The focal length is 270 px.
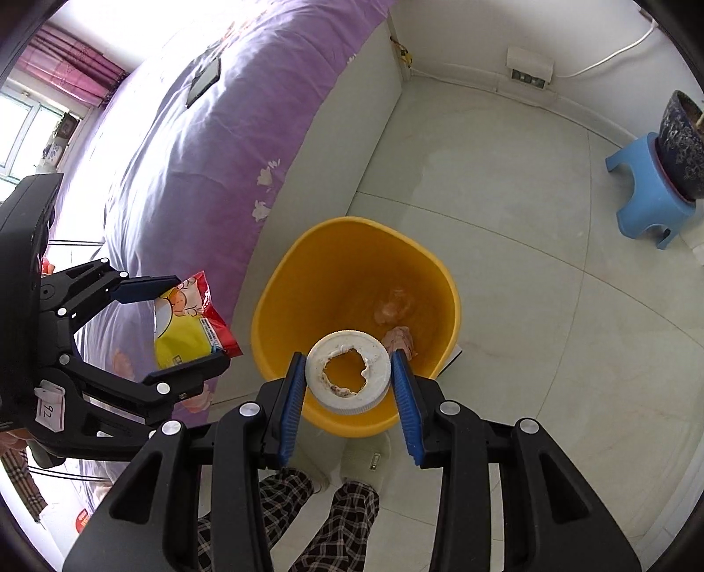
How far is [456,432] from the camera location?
6.4 cm

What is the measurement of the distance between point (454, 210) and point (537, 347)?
0.394 meters

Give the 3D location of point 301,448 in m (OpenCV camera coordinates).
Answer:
(-0.137, 0.432, 0.640)

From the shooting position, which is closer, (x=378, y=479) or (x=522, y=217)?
(x=378, y=479)

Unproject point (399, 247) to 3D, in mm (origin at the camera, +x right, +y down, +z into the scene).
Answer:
(54, -47, 294)

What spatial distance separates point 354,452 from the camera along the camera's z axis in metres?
0.557

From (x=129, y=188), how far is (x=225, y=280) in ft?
0.854

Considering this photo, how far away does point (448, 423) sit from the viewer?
0.228 feet

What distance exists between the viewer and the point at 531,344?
0.521 meters

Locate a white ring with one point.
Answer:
(349, 374)

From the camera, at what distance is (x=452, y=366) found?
0.573 m

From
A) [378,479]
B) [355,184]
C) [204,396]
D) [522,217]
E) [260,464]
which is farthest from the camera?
[355,184]

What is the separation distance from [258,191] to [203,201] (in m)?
0.080

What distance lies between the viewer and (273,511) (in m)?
0.398

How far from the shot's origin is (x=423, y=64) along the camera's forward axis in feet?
2.119

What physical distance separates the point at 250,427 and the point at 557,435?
0.742 metres

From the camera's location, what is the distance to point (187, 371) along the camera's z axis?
119 mm

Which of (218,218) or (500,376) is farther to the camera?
(500,376)
